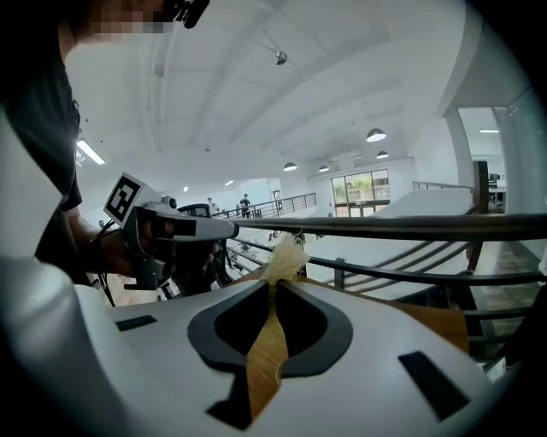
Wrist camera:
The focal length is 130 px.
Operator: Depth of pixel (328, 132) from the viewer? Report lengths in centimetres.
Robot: 436.1 cm
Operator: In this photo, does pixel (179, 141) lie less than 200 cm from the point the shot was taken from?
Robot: no
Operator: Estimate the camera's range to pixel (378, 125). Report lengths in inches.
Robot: 132.8 in
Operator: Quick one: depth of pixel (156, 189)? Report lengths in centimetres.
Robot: 335.7 cm
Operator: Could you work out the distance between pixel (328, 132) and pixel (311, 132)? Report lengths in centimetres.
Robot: 72.1 cm
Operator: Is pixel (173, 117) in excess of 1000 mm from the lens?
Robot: yes
